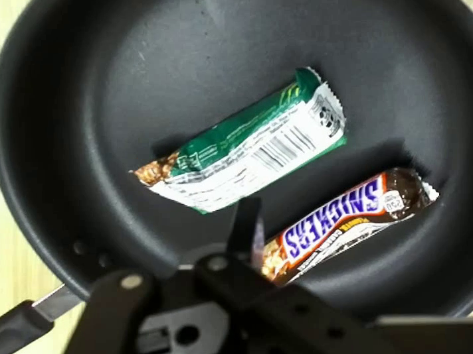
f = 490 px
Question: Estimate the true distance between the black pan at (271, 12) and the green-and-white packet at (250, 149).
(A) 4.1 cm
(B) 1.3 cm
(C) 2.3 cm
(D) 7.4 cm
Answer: D

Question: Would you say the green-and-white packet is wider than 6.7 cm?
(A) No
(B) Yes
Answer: A

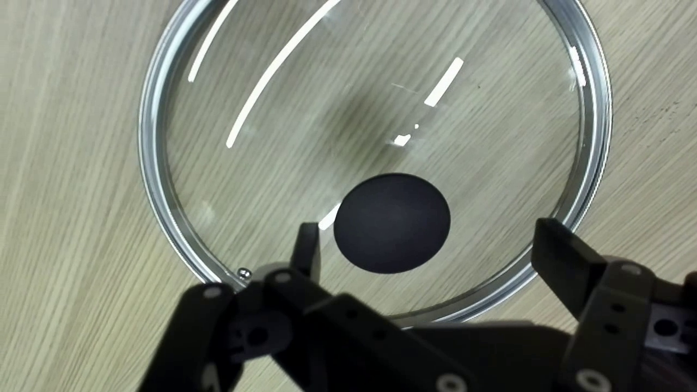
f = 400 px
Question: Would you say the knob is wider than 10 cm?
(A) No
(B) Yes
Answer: A

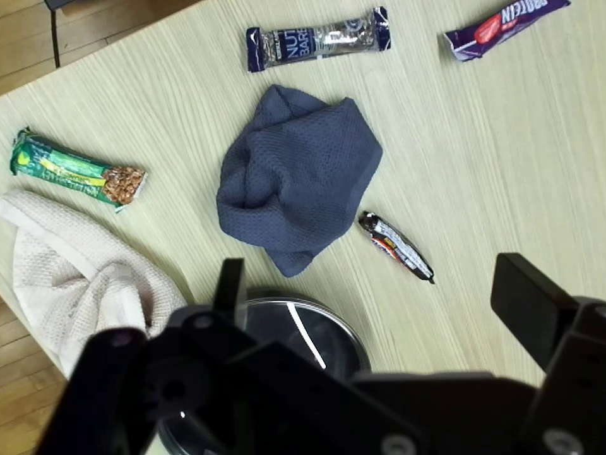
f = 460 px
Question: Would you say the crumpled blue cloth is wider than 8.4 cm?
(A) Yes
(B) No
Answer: A

